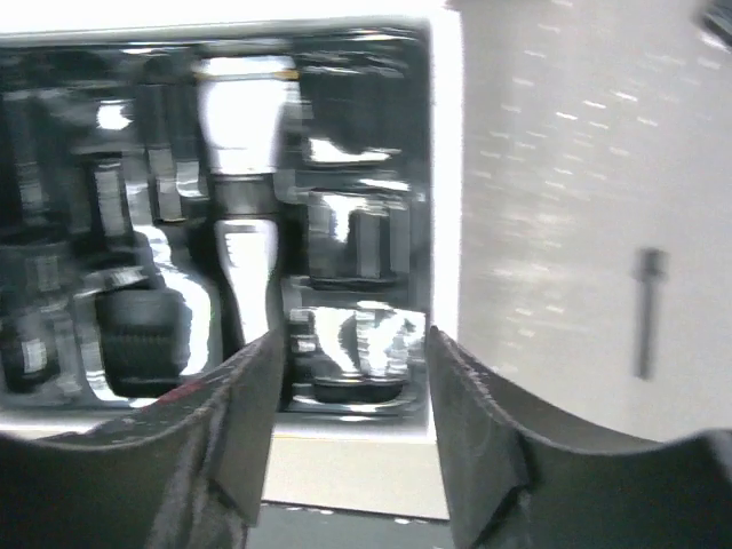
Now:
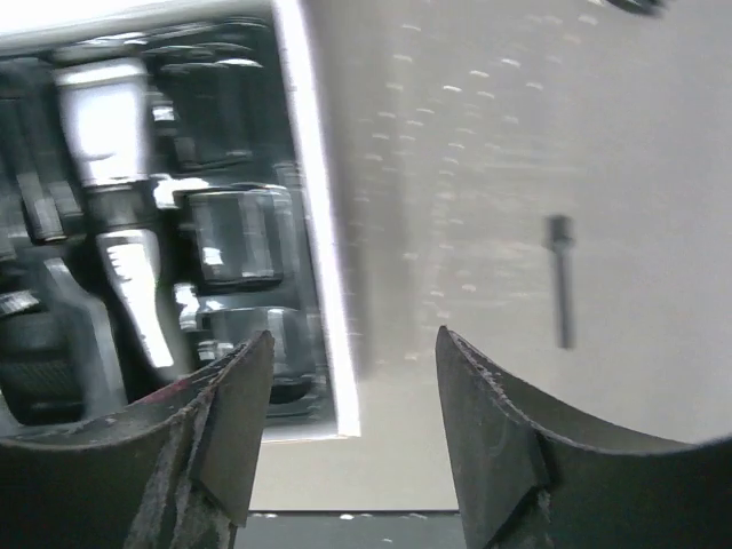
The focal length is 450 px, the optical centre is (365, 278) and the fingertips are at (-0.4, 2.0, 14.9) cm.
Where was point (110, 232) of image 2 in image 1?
[229, 220]
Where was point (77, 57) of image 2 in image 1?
[224, 51]
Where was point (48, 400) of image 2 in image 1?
[142, 375]
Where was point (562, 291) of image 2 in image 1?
[646, 322]
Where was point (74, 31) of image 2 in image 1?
[228, 28]
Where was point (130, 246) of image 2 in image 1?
[249, 235]
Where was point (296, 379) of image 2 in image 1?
[390, 380]
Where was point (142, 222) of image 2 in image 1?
[263, 213]
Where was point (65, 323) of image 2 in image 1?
[172, 301]
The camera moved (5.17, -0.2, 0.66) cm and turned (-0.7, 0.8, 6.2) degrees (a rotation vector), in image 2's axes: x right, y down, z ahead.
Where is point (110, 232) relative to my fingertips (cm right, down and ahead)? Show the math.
Match in image 1: (229, 220)
Lens distortion: small
With the camera's turn undone = (229, 220) rotated by (0.7, -0.8, -6.2) degrees = (216, 230)
Parallax in x = 216 - 110 = 106 px
Pixels from centre = 216 - 365 = -149 px
Depth = (focal length * move right - pixels from centre * move ahead) / parallax = (450 * 5.17 - (-149) * 0.66) / 106 = (2326.5 - (-98.34)) / 106 = 2424.84 / 106 = 22.9 cm
Right of the camera ~ -13.2 cm
Down from the camera ~ -2.3 cm
From the fingertips = (right, down, depth) - fingertips = (-13.2, -2.3, 22.9) - (-0.4, 2.0, 14.9) = (-12.8, -4.3, 8.0) cm
Is that point where the fingertips would close? no
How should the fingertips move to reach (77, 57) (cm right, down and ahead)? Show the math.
Match in image 1: (224, 51)
Lens distortion: small
With the camera's turn undone = (224, 51) rotated by (0.7, -0.8, -6.2) degrees = (192, 60)
Parallax in x = 192 - 77 = 115 px
Pixels from centre = 192 - 365 = -173 px
Depth = (focal length * move right - pixels from centre * move ahead) / parallax = (450 * 5.17 - (-173) * 0.66) / 115 = (2326.5 - (-114.18)) / 115 = 2440.68 / 115 = 21.2 cm
Right of the camera ~ -13.8 cm
Down from the camera ~ -10.6 cm
From the fingertips = (right, down, depth) - fingertips = (-13.8, -10.6, 21.2) - (-0.4, 2.0, 14.9) = (-13.4, -12.6, 6.3) cm
Is that point where the fingertips would close? no
